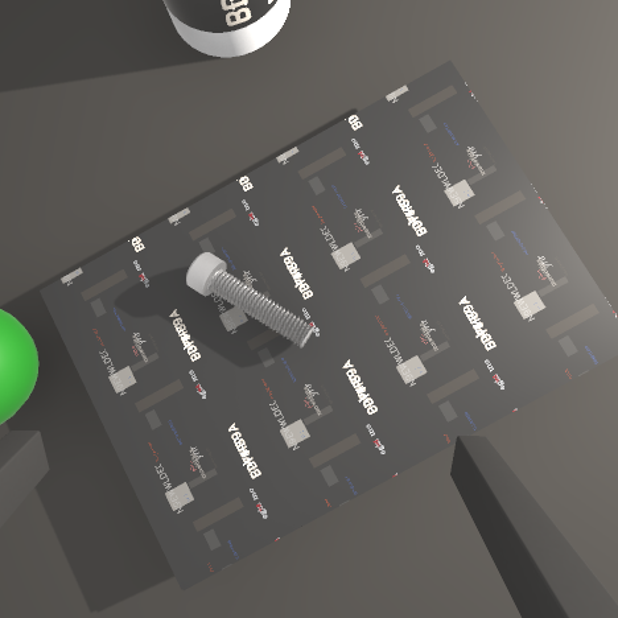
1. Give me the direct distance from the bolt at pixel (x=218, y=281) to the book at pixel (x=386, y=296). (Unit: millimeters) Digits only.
66
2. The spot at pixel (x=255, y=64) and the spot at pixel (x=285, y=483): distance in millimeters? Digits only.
191
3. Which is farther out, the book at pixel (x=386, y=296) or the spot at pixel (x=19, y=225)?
spot at pixel (x=19, y=225)
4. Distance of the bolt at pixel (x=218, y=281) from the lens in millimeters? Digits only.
153
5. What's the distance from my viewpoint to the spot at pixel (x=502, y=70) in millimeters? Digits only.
192
